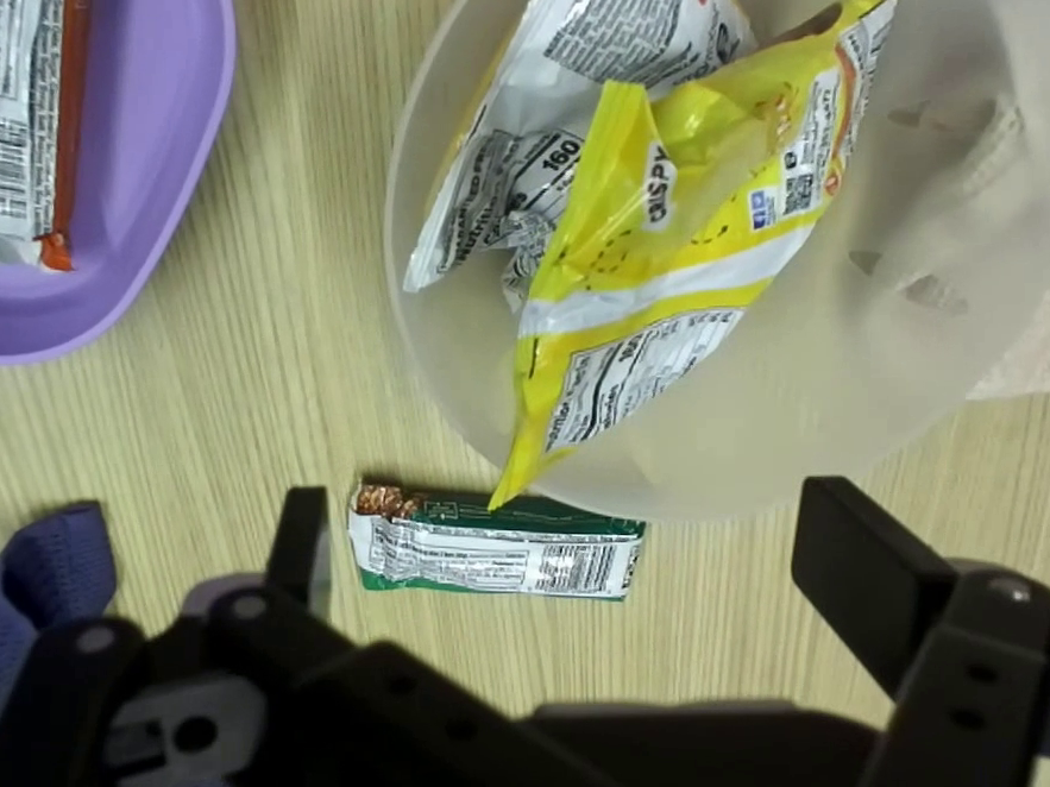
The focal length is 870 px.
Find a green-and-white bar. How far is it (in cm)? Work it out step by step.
Pixel: (501, 549)
Opposite edges: (348, 530), (635, 565)
Span in the image = √((635 - 348)² + (565 - 530)²) = 289 px
Actual span ≈ 12.6 cm
Distance from the camera = focal length · actual span / span in the image = 870 · 12.6 / 289 = 37.9 cm
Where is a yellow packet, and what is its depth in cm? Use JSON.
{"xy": [678, 274], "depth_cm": 22.5}
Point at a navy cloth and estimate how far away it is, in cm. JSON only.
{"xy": [23, 581], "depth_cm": 37.4}
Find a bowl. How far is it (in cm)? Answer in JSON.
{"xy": [822, 379], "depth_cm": 32.8}
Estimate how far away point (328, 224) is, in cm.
32.7
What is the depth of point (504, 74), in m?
0.22
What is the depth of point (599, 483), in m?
0.29
